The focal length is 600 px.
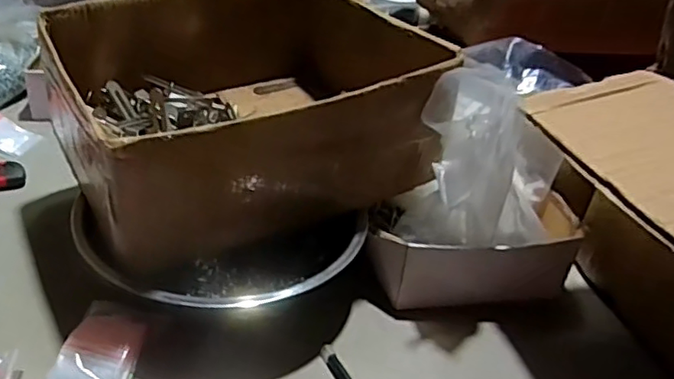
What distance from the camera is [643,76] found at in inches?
19.90

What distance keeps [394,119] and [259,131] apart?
12.5 centimetres

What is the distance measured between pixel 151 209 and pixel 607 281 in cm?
40.4

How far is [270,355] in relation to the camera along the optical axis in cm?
51.3

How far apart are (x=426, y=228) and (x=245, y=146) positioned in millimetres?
198

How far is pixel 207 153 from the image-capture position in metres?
0.410

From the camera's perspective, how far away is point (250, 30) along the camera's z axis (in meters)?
0.658

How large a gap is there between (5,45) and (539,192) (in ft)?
2.250

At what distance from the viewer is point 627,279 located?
1.793 ft

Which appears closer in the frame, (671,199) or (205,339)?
(671,199)

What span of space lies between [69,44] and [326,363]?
0.375 meters

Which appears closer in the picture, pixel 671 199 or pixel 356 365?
pixel 671 199

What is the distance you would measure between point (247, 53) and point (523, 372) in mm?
424

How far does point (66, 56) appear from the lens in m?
0.540

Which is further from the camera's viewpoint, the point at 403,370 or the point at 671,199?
the point at 403,370

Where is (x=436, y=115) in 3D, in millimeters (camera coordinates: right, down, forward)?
(76, -59, 515)

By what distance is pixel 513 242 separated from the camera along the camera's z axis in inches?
21.27

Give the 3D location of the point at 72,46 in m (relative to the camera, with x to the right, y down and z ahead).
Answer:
(-0.254, -0.137, 0.540)

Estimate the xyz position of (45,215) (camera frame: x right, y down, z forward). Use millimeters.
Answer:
(-304, 26, 575)

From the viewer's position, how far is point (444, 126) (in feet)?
1.660

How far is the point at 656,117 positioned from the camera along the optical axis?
46.1 cm
